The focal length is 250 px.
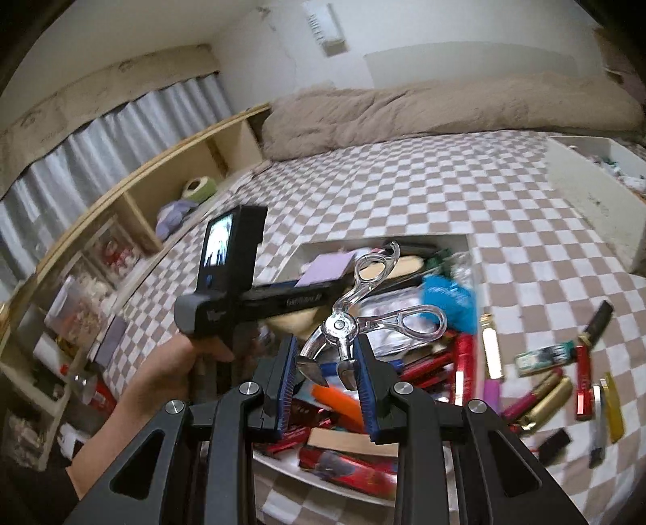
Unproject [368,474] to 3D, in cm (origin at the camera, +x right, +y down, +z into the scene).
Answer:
(3.3, 15.3, 14.7)

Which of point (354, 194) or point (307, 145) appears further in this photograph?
point (307, 145)

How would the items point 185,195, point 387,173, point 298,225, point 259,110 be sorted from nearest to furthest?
point 298,225 < point 387,173 < point 185,195 < point 259,110

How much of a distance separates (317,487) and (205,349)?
16.7cm

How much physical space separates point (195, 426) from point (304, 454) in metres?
0.170

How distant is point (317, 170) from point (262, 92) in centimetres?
84.5

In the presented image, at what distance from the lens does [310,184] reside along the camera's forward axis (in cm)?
73.9

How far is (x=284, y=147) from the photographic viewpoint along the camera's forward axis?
1009mm

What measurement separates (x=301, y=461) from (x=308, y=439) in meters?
0.026

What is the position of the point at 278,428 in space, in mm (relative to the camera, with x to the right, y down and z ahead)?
(-14, 45, 65)

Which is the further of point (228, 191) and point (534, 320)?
point (228, 191)

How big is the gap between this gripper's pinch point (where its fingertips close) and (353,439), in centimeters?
10.7

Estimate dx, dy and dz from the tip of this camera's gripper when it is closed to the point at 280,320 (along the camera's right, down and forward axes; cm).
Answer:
(-5.1, 1.1, 14.1)

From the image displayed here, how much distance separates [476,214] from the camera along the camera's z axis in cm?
37.9

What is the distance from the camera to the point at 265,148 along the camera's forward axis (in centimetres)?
107.4

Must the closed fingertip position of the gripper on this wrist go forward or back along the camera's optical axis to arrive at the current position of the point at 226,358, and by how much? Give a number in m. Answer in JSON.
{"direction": "forward", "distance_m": 0.053}

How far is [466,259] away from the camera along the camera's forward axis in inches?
10.83

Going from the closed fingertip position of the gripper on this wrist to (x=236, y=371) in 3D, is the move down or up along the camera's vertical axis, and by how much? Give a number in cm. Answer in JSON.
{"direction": "down", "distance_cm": 4.8}

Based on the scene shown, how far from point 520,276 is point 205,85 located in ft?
5.492

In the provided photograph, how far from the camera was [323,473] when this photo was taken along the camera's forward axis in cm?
15.8

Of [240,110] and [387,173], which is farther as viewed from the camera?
[240,110]

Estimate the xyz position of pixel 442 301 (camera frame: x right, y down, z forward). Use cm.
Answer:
(11.9, 2.4, 23.4)

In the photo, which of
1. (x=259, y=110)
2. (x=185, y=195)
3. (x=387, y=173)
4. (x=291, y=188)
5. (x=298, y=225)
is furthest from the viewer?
(x=259, y=110)

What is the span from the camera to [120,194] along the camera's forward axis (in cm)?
54.0

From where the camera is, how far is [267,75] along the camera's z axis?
1039 millimetres

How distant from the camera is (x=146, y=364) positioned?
15.7 centimetres

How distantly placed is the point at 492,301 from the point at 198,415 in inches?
12.09
